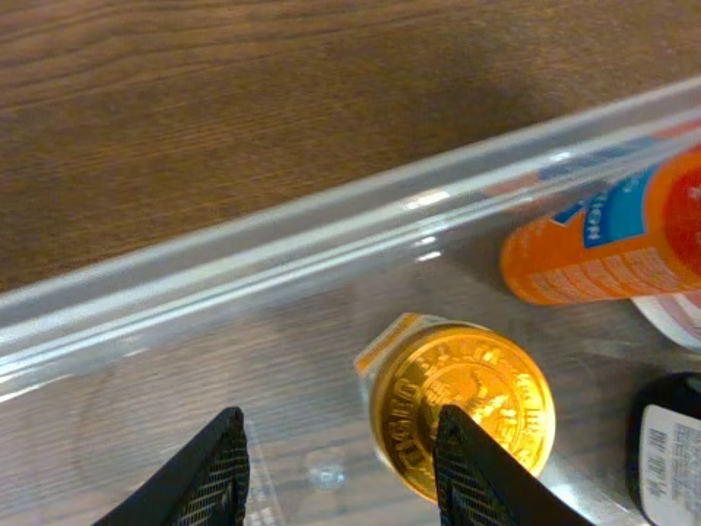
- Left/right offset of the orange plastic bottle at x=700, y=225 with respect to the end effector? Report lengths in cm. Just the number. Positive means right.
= +6.2
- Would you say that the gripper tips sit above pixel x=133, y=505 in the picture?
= yes
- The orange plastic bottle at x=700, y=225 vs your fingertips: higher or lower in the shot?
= higher
